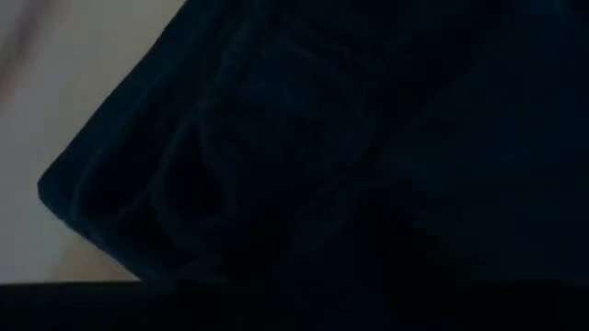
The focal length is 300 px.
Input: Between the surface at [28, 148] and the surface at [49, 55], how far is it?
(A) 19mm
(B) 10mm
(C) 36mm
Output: C
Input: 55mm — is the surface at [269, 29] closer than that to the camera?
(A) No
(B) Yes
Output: A
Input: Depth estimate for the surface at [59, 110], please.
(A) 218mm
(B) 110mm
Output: B
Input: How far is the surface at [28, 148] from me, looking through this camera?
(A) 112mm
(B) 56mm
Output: A
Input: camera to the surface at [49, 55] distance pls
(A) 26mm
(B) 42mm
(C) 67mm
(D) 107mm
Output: D
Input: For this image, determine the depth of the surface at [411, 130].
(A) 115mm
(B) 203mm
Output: A
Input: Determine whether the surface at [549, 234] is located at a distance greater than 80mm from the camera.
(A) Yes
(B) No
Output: A
